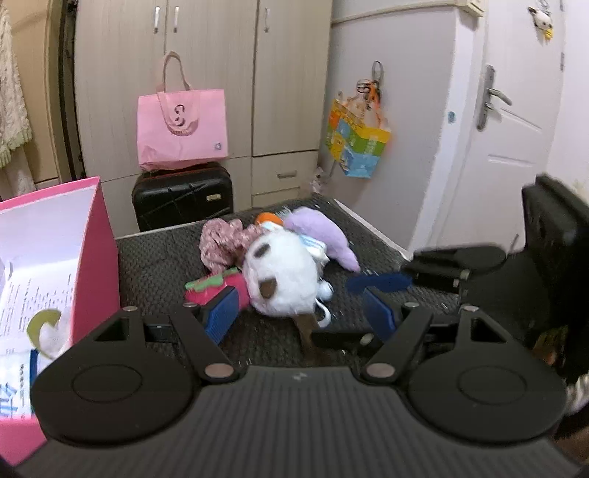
(1) In this picture, how far from the camera is the spot at (306, 359)? Give it in centimeters. A rough figure will do. Format: JSON
Solution: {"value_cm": 22}
(2) What is the depth value of the spot at (344, 303)? Give it in centimeters. A rough figure will do. Format: JSON
Solution: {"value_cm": 29}
(3) camera to the spot at (278, 58) distance pls
Give it in centimeters. A rough figure will do. Format: JSON
Solution: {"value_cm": 95}
(4) Which one's further back, the spot at (397, 93) or the spot at (434, 245)? Format: JSON
Solution: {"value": "spot at (434, 245)"}
(5) Would you say the spot at (98, 77) lies more than 40 cm from where the camera is? Format: JSON
Solution: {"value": true}
(6) How far does the spot at (530, 225) lie from the point of view of this shot? Give it in centimeters. A rough figure will do. Format: JSON
Solution: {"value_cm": 14}
(7) Give the 3D distance separating the spot at (530, 225) and the spot at (344, 303). Give it in centimeters. A rough figure will do. Format: JSON
Solution: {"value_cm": 20}
